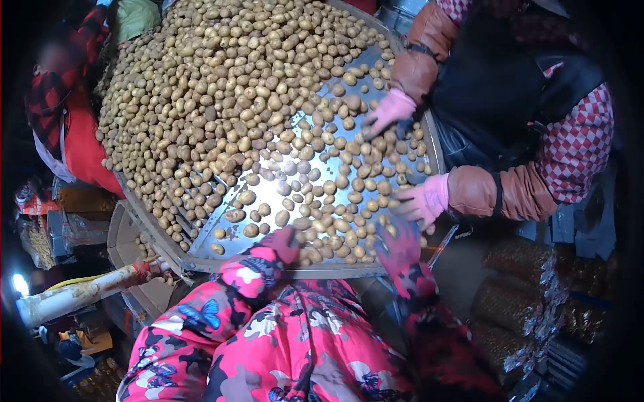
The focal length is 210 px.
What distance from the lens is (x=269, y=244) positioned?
39.7 cm

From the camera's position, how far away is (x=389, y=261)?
1.403ft

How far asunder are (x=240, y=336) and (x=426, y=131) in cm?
60.4

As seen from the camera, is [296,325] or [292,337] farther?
[296,325]

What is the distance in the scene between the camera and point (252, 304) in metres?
0.326

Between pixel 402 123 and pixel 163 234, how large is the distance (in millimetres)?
693

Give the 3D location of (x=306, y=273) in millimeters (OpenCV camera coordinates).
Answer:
(-25, 163, 461)

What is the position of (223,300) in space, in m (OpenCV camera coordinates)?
(-0.145, 0.149, 0.271)

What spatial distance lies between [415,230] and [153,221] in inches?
27.61

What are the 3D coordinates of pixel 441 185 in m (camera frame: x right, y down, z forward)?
(0.276, -0.040, 0.398)

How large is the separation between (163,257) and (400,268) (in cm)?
59.7

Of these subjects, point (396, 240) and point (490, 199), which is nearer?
point (490, 199)

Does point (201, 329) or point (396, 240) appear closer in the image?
point (201, 329)

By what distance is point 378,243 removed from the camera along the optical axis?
471mm

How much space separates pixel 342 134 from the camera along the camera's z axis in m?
0.513

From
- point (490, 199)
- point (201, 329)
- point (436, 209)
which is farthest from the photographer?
point (436, 209)

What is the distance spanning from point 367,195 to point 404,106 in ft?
0.783

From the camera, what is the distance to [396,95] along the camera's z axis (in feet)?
1.305

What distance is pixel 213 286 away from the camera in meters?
0.284

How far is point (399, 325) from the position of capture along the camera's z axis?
35.4cm

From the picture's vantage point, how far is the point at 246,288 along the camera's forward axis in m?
0.305

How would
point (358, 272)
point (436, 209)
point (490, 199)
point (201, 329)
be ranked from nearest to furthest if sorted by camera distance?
point (201, 329) < point (490, 199) < point (436, 209) < point (358, 272)

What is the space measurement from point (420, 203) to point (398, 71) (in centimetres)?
30.2
